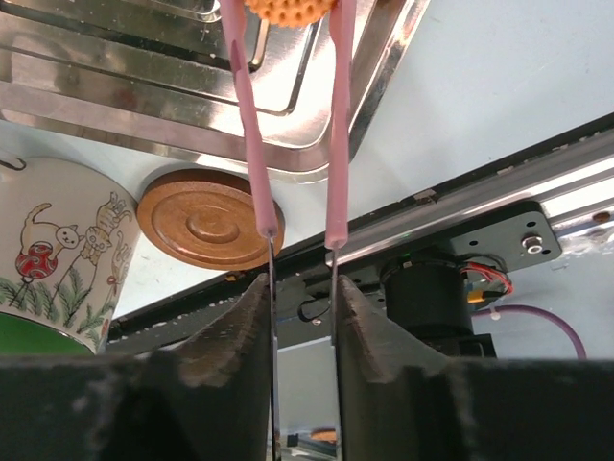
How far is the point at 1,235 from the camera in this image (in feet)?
0.756

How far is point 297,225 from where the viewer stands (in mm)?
317

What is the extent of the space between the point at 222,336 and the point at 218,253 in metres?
0.252

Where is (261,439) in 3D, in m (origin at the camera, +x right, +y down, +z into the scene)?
(-0.012, 0.056, 0.110)

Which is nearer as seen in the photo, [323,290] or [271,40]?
[271,40]

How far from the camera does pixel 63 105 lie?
233 millimetres

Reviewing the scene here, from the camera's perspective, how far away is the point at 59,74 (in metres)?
0.222

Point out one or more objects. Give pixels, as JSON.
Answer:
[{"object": "orange round pastry", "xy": [290, 10]}]

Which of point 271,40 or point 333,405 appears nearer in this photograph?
point 271,40

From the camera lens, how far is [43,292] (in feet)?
0.739

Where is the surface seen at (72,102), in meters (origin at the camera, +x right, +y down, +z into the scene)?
(-0.134, -0.073, 0.234)

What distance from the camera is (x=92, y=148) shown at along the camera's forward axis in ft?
0.869

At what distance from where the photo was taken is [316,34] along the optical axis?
0.198m

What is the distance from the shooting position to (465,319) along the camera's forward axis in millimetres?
295

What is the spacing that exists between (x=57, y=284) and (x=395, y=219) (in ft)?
0.759

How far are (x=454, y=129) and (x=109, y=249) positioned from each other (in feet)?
0.750

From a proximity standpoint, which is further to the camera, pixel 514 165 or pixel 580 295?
pixel 580 295

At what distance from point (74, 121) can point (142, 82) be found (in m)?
0.049
